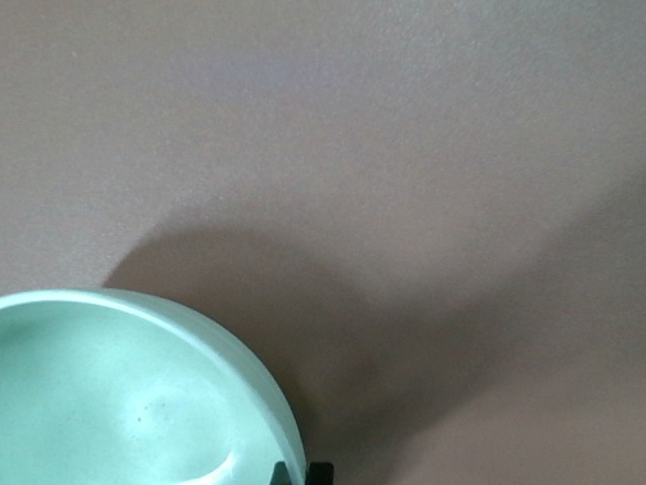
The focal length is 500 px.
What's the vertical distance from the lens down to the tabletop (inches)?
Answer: 6.6 in
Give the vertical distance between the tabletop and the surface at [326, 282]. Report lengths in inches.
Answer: 0.0 in
